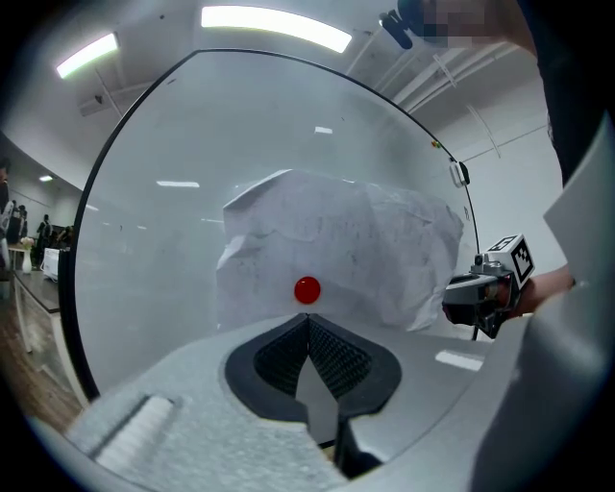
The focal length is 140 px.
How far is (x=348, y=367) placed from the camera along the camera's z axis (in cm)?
6.4
